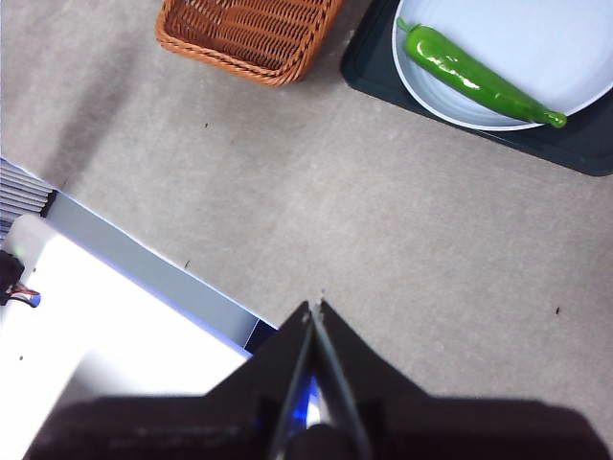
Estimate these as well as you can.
[request] Identify whichever of the spot at pixel <218, 132> and the pepper near <474, 77> lies farther from the camera. Reply in plain English.
[reply] Out of the spot at pixel <218, 132> and the pepper near <474, 77>, the one further from the camera is the spot at pixel <218, 132>.
[request] Identify whichever of the spot at pixel <170, 102> and the spot at pixel <439, 271> lies farther from the camera. Reply in plain English.
[reply] Out of the spot at pixel <170, 102> and the spot at pixel <439, 271>, the one further from the camera is the spot at pixel <170, 102>.
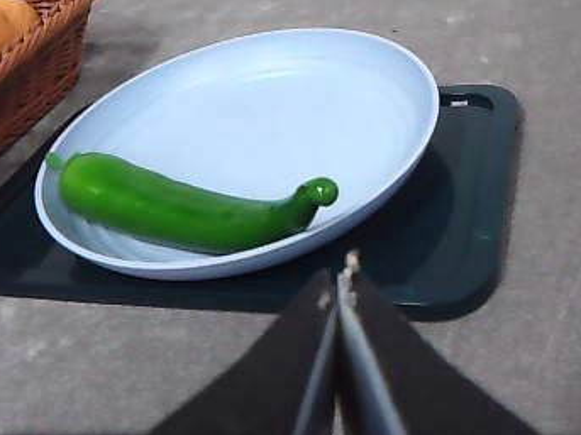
[request] Identify whichever of the blue plate near <292, 104> and the pepper near <183, 209> lies farther from the camera. Reply in plain English.
[reply] Out of the blue plate near <292, 104> and the pepper near <183, 209>, the one further from the camera is the blue plate.
[request] Identify whichever of the spot at pixel <300, 148> and the dark tray near <470, 224> lies farther from the camera. Reply in plain English.
[reply] Out of the spot at pixel <300, 148> and the dark tray near <470, 224>, the one further from the camera is the spot at pixel <300, 148>.
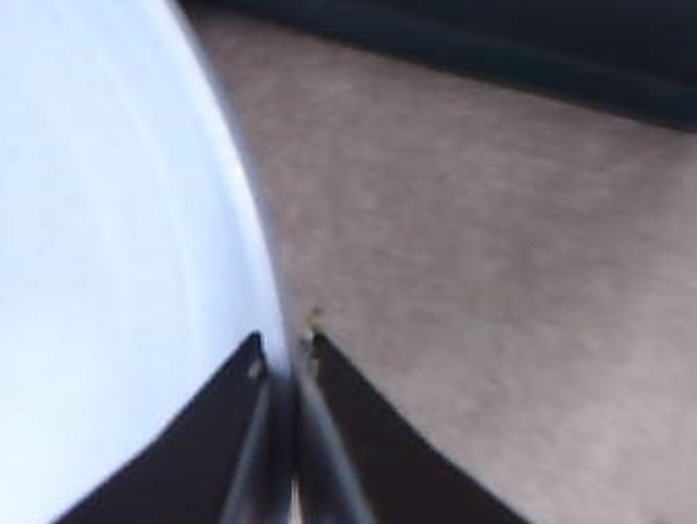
[request] Identify whichever of the spot at pixel <34, 438> and the spot at pixel <211, 512> lies farther from the camera. Reply in plain English.
[reply] Out of the spot at pixel <34, 438> and the spot at pixel <211, 512>, the one further from the camera is the spot at pixel <34, 438>.
[request] Identify whichever of the spot at pixel <83, 54> and the spot at pixel <518, 1> lies farther from the camera. Reply in plain English.
[reply] Out of the spot at pixel <83, 54> and the spot at pixel <518, 1>, the one further from the camera is the spot at pixel <518, 1>.
